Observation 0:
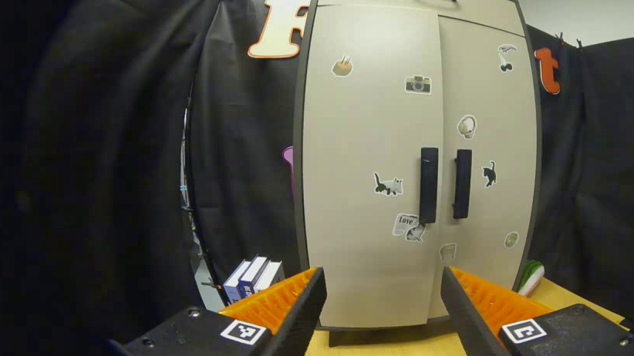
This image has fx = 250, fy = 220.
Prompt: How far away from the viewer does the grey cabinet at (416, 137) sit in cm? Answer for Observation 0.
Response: 40.2 cm

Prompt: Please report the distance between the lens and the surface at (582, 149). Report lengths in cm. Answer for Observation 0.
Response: 62.0 cm

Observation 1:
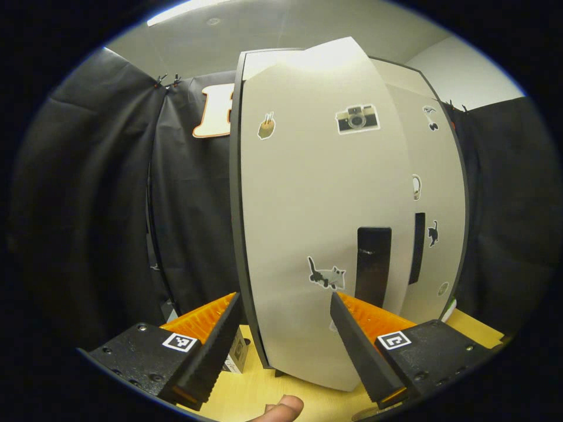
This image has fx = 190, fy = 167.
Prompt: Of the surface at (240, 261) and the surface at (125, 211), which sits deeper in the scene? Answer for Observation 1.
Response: the surface at (125, 211)

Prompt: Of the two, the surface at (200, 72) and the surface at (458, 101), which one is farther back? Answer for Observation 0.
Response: the surface at (200, 72)

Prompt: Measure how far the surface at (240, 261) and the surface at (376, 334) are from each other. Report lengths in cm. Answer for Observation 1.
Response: 26.2 cm

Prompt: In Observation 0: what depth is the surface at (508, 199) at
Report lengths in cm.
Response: 40.0 cm

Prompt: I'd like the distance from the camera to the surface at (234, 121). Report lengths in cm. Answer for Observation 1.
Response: 30.2 cm

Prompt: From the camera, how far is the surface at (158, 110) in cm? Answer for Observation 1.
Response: 56.9 cm

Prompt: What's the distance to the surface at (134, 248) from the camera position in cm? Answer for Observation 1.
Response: 50.4 cm

